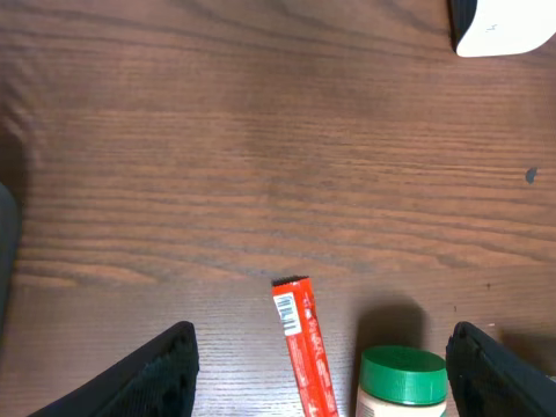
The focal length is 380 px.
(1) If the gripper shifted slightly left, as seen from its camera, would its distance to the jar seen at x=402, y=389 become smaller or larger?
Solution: Larger.
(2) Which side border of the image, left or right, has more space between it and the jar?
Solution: Left.
